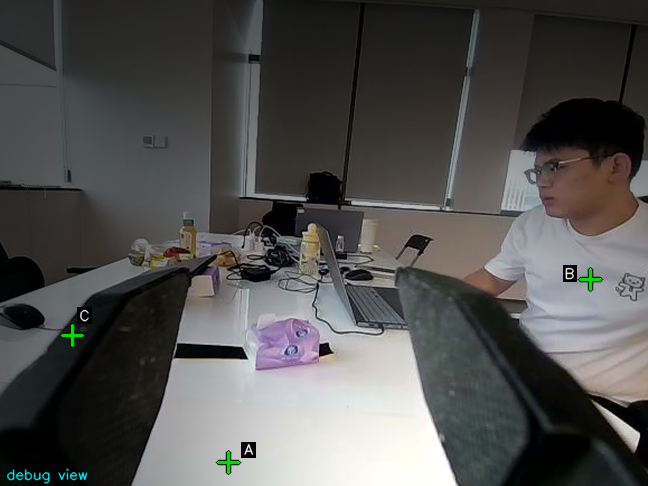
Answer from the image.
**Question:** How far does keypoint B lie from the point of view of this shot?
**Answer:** Keypoint B sits about 82.2 centimeters away.

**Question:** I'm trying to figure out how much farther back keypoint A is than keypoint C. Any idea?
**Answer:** Estimated 29.7 centimeters.

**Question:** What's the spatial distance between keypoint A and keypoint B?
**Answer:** They're about 86.4 centimeters apart.

